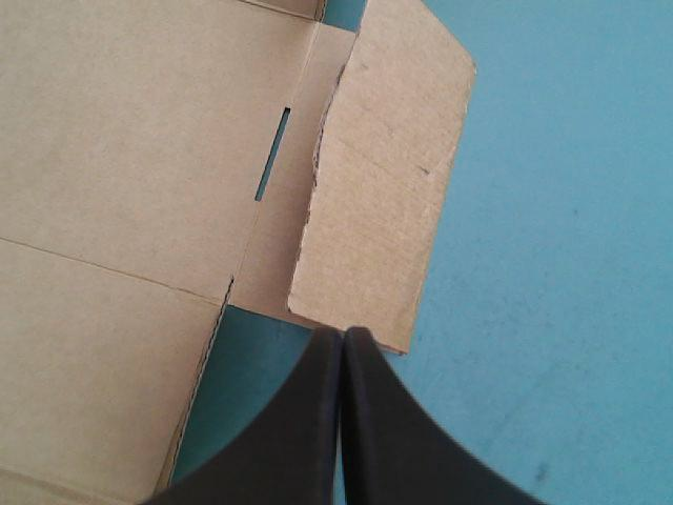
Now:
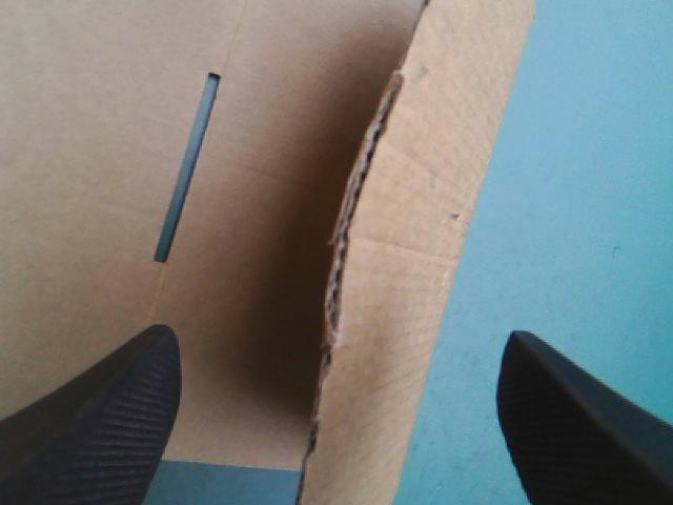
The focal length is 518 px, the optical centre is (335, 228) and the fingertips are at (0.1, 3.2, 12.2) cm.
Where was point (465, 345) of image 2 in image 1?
[454, 271]
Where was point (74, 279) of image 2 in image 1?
[216, 207]
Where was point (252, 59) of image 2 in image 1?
[307, 99]
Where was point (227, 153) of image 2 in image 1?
[293, 146]
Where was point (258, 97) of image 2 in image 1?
[309, 117]
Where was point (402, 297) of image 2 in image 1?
[375, 192]
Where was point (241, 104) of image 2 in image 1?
[300, 121]
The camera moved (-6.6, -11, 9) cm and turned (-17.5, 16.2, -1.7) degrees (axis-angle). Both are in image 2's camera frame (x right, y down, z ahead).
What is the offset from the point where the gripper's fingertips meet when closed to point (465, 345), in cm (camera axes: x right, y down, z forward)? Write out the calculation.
Same point in image 1: (454, 271)
Lens distortion: small
With the camera's turn undone = (454, 271) rotated by (17.5, -16.2, 1.7) degrees = (306, 112)
Disparity in y = 112 − 345 = -233 px
Pixels from centre = 112 − 228 = -116 px
Depth = (focal length × move down − pixels from centre × move ahead) / disparity = (518 × (-11) − (-116) × 9) / (-233) = (-5698 − (-1044)) / (-233) = -4654 / (-233) = 20.0 cm
Right of the camera = (x − centre x) × depth / focal length = (465 − 335) × 20.0 / 518 = 5.0 cm
Down from the camera = (y − centre y) × depth / focal length = (345 − 228) × 20.0 / 518 = 4.5 cm
Offset = (right, down, depth) − fingertips = (5.0, 4.5, 20.0) − (0.1, 3.2, 12.2) = (4.9, 1.3, 7.8) cm
Is that point where the fingertips would close? no
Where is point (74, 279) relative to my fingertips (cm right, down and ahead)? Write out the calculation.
Same point in image 1: (216, 207)
Lens distortion: small
With the camera's turn undone = (216, 207) rotated by (17.5, -16.2, 1.7) degrees = (34, 20)
Disparity in y = 20 − 279 = -259 px
Pixels from centre = 20 − 228 = -208 px
Depth = (focal length × move down − pixels from centre × move ahead) / disparity = (518 × (-11) − (-208) × 9) / (-259) = (-5698 − (-1872)) / (-259) = -3826 / (-259) = 14.8 cm
Right of the camera = (x − centre x) × depth / focal length = (74 − 335) × 14.8 / 518 = -7.5 cm
Down from the camera = (y − centre y) × depth / focal length = (279 − 228) × 14.8 / 518 = 1.5 cm
Offset = (right, down, depth) − fingertips = (-7.5, 1.5, 14.8) − (0.1, 3.2, 12.2) = (-7.6, -1.7, 2.6) cm
Is that point where the fingertips would close? no
